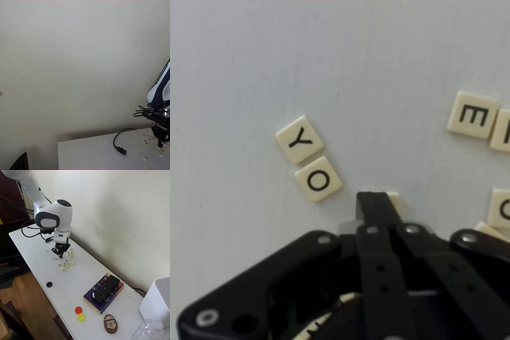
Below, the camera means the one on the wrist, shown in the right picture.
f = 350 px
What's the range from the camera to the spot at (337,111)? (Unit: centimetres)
17.1 centimetres.
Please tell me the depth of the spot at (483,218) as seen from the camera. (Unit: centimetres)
17.7 centimetres.
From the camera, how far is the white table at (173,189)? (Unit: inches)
7.3 inches.
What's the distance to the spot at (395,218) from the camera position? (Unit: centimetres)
14.2 centimetres.
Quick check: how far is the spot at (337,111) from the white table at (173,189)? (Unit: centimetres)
10.0 centimetres.
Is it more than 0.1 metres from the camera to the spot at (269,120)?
Yes.
